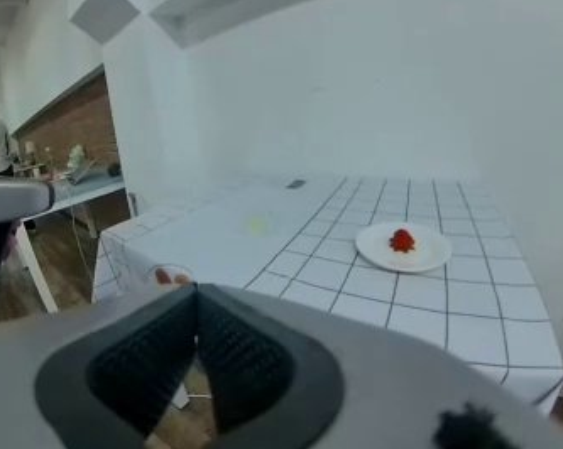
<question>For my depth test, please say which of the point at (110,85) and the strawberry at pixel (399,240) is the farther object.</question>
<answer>The point at (110,85) is farther.</answer>
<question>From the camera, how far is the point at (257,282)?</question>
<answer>Maybe 377mm.</answer>
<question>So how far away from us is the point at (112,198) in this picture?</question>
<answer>It's about 1627mm away.</answer>
